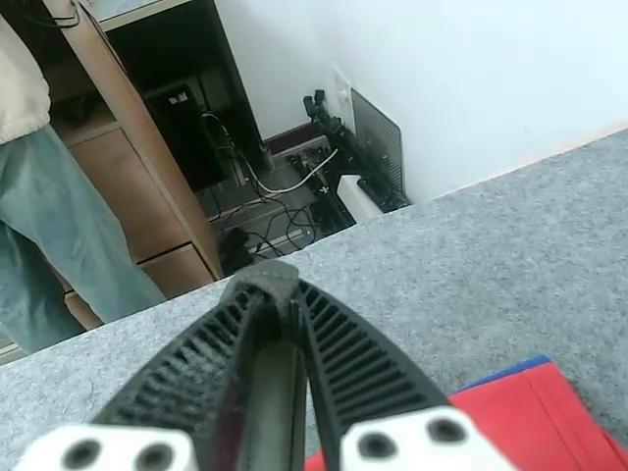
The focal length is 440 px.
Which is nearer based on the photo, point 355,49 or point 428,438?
point 428,438

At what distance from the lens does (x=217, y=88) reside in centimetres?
137.0

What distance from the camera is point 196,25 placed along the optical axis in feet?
4.078

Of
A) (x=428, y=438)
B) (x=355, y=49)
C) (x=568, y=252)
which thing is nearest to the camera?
(x=428, y=438)

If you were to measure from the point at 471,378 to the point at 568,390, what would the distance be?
0.255 feet

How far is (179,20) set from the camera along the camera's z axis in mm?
1217

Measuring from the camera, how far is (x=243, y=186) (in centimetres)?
150.5

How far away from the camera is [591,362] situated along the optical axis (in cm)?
29.8

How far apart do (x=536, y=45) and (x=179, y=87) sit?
3.410 ft

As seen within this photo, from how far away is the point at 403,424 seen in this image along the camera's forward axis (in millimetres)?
77

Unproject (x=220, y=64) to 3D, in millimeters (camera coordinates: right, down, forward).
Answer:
(-262, -495, 1329)

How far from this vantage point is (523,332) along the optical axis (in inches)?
12.71

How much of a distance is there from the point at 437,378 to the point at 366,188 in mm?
840

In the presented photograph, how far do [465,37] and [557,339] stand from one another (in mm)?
497

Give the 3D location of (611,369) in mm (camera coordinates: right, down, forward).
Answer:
(199, 91, 292)

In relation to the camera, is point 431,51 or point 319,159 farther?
point 319,159

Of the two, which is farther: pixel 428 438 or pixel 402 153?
pixel 402 153

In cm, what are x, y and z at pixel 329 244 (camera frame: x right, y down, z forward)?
(2.0, 1.3, 42.3)

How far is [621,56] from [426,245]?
0.278 m

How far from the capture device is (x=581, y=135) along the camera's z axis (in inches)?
20.47

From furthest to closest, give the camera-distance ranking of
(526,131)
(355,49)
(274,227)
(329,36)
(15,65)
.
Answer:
(274,227) → (329,36) → (355,49) → (15,65) → (526,131)

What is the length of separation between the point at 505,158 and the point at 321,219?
2.149ft

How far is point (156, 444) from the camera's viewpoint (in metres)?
0.074
